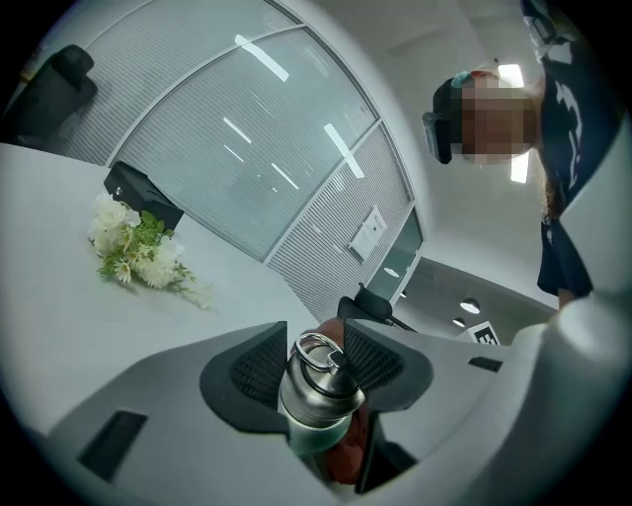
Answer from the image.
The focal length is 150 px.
Prompt: Tell me the distance from the viewpoint to pixel x=322, y=149.
Options: 0.89 m | 1.88 m
Response: 0.89 m

Prompt: Which one is deeper in the image, pixel x=272, y=190 or pixel x=432, y=177?
Options: pixel x=432, y=177 | pixel x=272, y=190
Response: pixel x=432, y=177

Prompt: What's the depth of pixel x=384, y=222 in this frame?
Options: 1.40 m | 2.22 m
Response: 1.40 m

